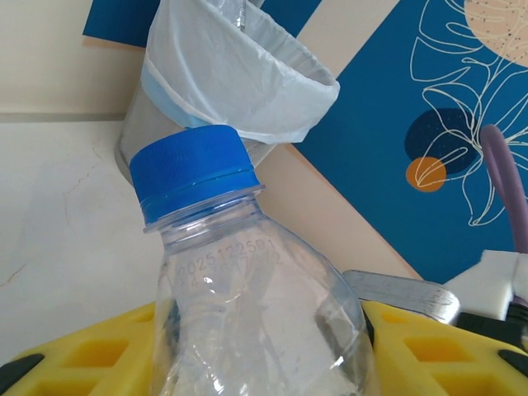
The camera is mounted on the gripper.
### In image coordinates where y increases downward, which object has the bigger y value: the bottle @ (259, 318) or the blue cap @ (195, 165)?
the bottle

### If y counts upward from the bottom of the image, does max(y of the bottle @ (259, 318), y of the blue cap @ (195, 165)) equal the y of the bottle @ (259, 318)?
no

